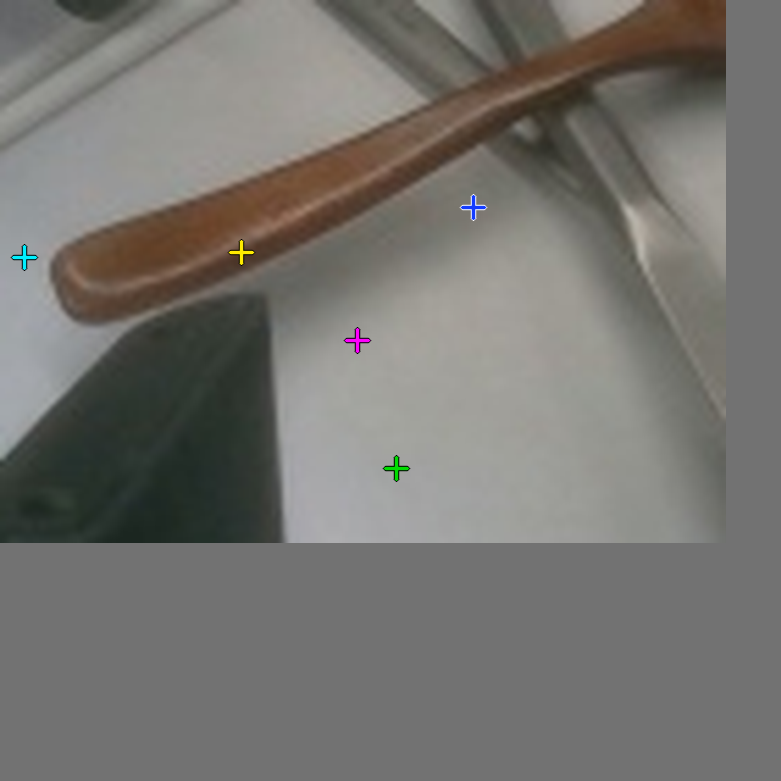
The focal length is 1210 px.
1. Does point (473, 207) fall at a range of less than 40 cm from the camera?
Yes
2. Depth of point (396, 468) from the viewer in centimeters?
19.6 cm
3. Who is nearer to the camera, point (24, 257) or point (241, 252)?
Point (241, 252)
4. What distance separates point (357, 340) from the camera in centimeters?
21.1 cm
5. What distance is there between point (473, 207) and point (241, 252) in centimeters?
4.6 cm
